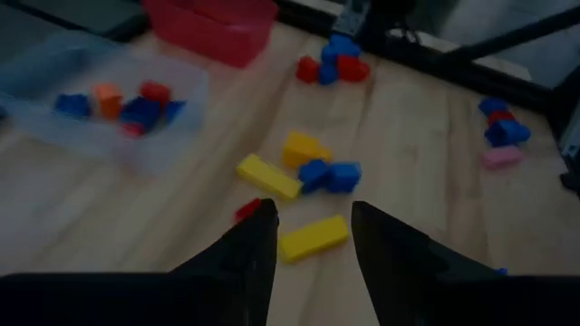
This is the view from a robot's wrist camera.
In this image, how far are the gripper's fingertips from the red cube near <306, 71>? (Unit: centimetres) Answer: Roughly 39.5 cm.
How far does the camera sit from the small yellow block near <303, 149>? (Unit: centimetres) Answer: Depth: 34.1 cm.
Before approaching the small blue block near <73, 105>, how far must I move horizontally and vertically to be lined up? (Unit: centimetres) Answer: Just 26.1 cm to the left and 0.7 cm up.
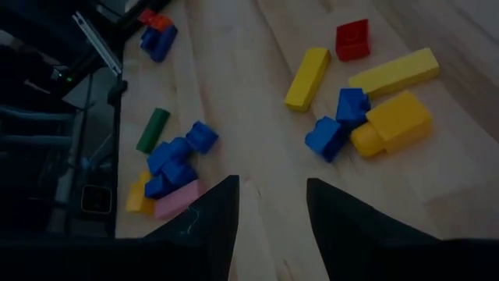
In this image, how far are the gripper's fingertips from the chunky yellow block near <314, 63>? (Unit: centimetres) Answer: Roughly 21.1 cm.
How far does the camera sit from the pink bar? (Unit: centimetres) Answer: Depth: 31.9 cm.
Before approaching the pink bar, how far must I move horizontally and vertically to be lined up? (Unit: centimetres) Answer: Just 10.9 cm to the left and 12.9 cm down.
